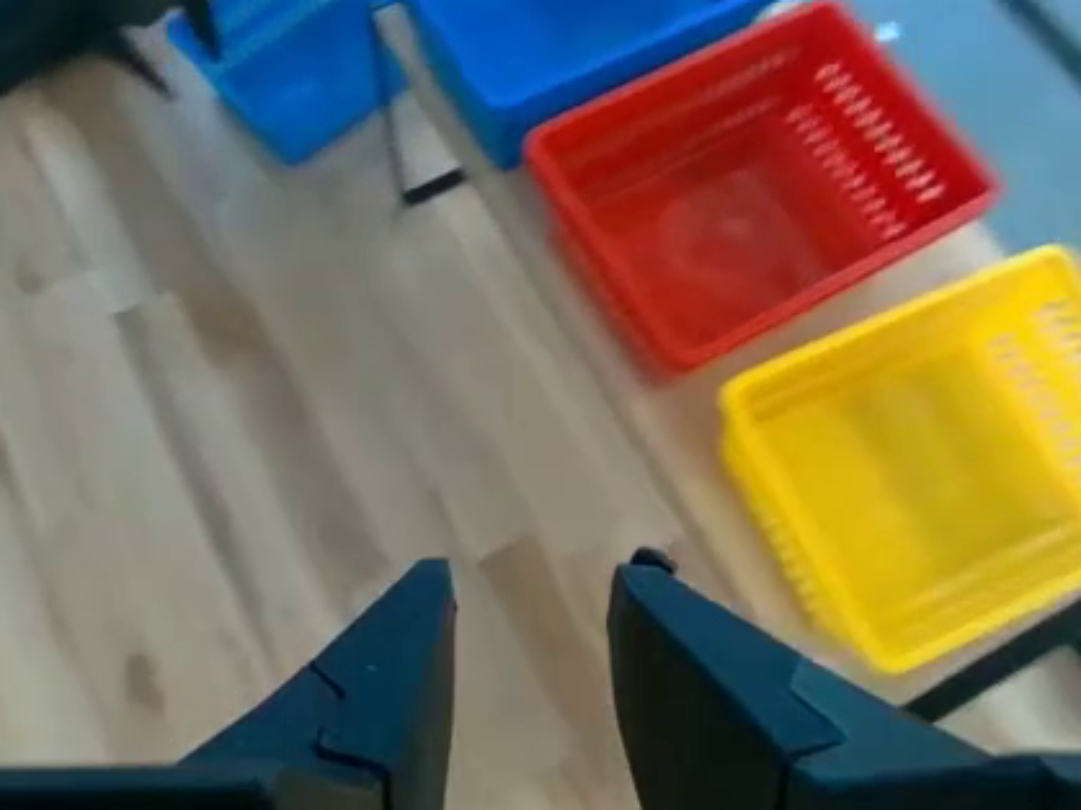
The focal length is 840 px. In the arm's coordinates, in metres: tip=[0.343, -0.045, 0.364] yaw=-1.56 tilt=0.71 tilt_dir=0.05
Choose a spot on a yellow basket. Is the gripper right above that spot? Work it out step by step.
Yellow basket: at (971, 450)
Spot straight below the gripper: (498, 710)
Error right in the image: about 0.196 m
Error up in the image: about 0.098 m
Image right, in the arm's axes = (cos(yaw), sin(yaw)) = (cos(-1.56), sin(-1.56)) = (0.011, -1.000)
Image up, in the arm's axes = (-sin(yaw), cos(yaw)) = (1.000, 0.011)
Move = error right * image right + error up * image up = 0.196 * (0.011, -1.000) + 0.098 * (1.000, 0.011) = (0.100, -0.195) m
Goal = tip + move = (0.343, -0.045) + (0.100, -0.195) = (0.443, -0.240) m
Length of the move = sqrt(0.100^2 + (-0.195)^2) = 0.219 m
Lined up (within 0.02 m)? 0.219 >= 0.02, so no
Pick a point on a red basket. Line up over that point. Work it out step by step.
Red basket: at (764, 171)
Spot straight below the gripper: (498, 710)
Error right in the image: about 0.127 m
Error up in the image: about 0.238 m
Image right, in the arm's axes = (cos(yaw), sin(yaw)) = (cos(-1.56), sin(-1.56)) = (0.011, -1.000)
Image up, in the arm's axes = (-sin(yaw), cos(yaw)) = (1.000, 0.011)
Move = error right * image right + error up * image up = 0.127 * (0.011, -1.000) + 0.238 * (1.000, 0.011) = (0.239, -0.124) m
Goal = tip + move = (0.343, -0.045) + (0.239, -0.124) = (0.582, -0.169) m
Length of the move = sqrt(0.239^2 + (-0.124)^2) = 0.269 m
Lined up before moving (within 0.02 m)? 0.269 >= 0.02, so no
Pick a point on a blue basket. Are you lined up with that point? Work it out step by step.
Blue basket: at (535, 45)
Spot straight below the gripper: (498, 710)
Error right in the image: about 0.020 m
Error up in the image: about 0.315 m
Image right, in the arm's axes = (cos(yaw), sin(yaw)) = (cos(-1.56), sin(-1.56)) = (0.011, -1.000)
Image up, in the arm's axes = (-sin(yaw), cos(yaw)) = (1.000, 0.011)
Move = error right * image right + error up * image up = 0.020 * (0.011, -1.000) + 0.315 * (1.000, 0.011) = (0.315, -0.017) m
Goal = tip + move = (0.343, -0.045) + (0.315, -0.017) = (0.658, -0.062) m
Length of the move = sqrt(0.315^2 + (-0.017)^2) = 0.315 m
Lined up (within 0.02 m)? 0.315 >= 0.02, so no
